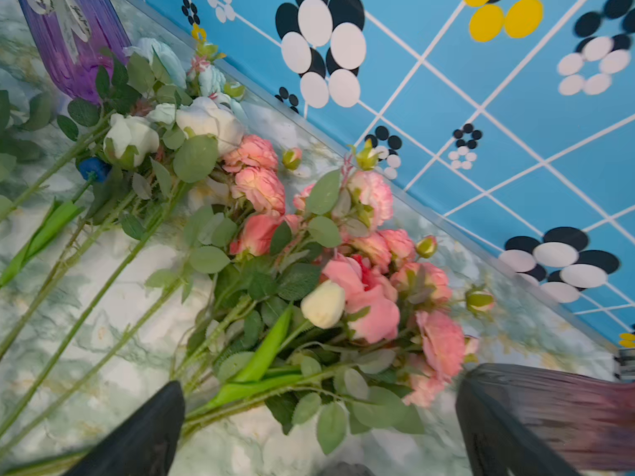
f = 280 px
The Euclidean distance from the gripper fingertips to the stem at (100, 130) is forty-one centimetres.
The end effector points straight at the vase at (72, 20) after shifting twenty-five centimetres to the left and fifteen centimetres up.
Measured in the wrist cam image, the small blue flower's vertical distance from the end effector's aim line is one centimetre up.
